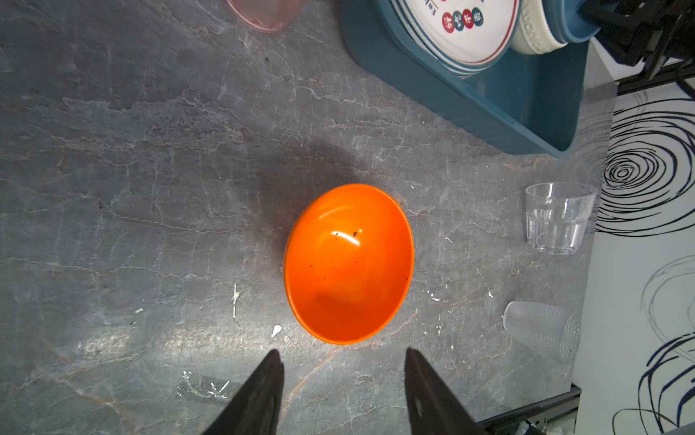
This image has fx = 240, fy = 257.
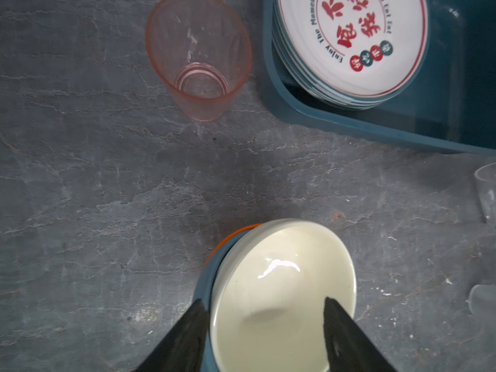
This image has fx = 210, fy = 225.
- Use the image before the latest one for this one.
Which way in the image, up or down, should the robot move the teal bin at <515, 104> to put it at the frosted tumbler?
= down
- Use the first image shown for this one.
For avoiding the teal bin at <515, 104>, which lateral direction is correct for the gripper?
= left
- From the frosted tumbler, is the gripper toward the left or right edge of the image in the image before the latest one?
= left
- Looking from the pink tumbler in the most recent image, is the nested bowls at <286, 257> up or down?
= down
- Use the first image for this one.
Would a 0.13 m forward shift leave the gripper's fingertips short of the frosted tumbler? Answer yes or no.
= Yes.
